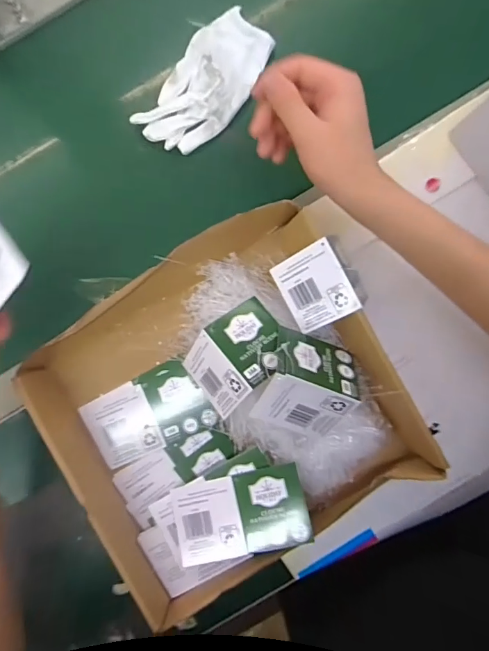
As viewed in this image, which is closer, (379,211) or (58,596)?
(379,211)

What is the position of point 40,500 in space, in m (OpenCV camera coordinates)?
(-0.224, 0.193, 0.449)

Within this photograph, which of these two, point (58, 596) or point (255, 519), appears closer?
point (255, 519)

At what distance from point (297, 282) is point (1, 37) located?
15.96 inches

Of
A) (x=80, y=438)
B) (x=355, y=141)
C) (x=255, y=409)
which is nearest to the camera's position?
(x=355, y=141)

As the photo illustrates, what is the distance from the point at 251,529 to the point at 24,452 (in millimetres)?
264

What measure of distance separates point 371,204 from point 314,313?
106 mm

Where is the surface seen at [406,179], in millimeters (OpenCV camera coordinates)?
(166, -150, 418)

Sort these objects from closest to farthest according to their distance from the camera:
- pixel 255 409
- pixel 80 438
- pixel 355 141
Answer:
pixel 355 141
pixel 255 409
pixel 80 438

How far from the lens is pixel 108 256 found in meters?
0.791

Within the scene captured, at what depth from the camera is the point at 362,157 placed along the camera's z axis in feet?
1.080

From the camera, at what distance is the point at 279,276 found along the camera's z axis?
38.5 cm

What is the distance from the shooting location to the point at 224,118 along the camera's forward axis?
1.395 ft

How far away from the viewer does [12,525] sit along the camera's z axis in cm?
43.3

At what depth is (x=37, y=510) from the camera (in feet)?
1.463

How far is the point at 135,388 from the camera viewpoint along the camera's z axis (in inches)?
16.44

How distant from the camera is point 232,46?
1.370 feet

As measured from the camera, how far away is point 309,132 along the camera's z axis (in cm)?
33.3

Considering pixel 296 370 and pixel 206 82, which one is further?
pixel 206 82

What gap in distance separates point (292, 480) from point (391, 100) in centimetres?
100.3

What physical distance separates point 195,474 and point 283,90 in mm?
357

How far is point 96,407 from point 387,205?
0.332m

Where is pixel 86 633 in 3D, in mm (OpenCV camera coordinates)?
(-162, 315, 417)
